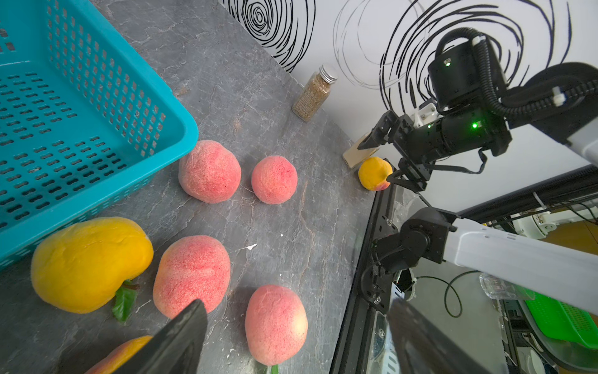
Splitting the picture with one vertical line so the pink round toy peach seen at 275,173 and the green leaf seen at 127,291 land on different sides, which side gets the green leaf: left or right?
left
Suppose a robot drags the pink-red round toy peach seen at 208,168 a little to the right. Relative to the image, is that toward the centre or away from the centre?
toward the centre
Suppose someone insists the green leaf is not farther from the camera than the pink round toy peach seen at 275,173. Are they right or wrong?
right
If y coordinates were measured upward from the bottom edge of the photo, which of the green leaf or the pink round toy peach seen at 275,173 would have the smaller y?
the green leaf
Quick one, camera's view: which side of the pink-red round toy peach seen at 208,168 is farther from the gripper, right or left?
left
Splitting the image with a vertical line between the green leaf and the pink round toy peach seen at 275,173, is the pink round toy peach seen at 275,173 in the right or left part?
right
